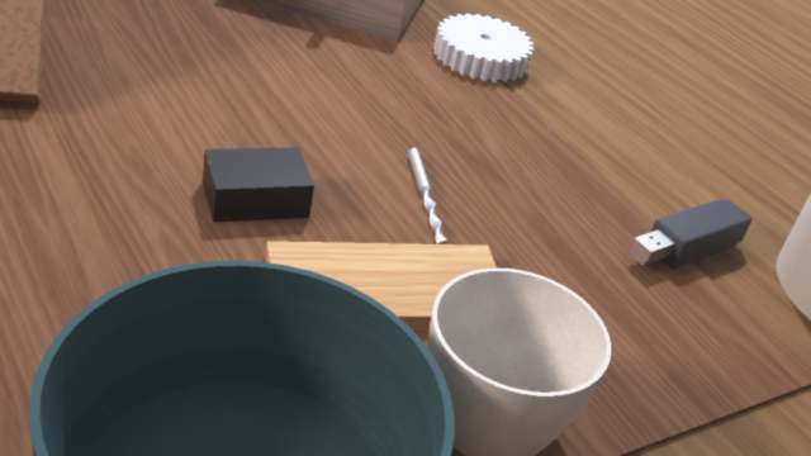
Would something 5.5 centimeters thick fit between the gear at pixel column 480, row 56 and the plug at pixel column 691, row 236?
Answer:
Yes
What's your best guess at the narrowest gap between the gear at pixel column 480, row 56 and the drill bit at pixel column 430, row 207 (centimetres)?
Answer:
7.2 centimeters
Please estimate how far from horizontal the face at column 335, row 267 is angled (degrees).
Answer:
0 deg
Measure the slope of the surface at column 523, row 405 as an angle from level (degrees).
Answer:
87 deg
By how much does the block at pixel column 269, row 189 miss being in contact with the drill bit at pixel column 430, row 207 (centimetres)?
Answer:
4.1 centimeters
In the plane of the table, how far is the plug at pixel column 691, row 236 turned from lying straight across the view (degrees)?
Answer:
34 deg
